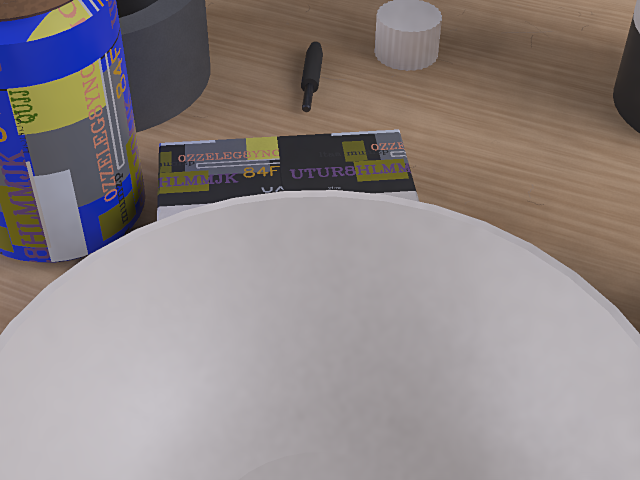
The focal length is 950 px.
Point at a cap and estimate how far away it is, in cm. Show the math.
Pixel: (407, 34)
Edges: (376, 33), (439, 36)
Size in pixels = sqrt((439 - 376)^2 + (36 - 33)^2) = 63 px
Real size ≈ 2.9 cm
Distance from the camera = focal length * real size / size in pixels = 950 * 2.9 / 63 = 43.7 cm
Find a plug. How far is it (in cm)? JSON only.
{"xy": [311, 74], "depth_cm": 42.8}
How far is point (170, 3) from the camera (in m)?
0.394
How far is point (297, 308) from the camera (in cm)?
29.8
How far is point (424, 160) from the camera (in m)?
0.397
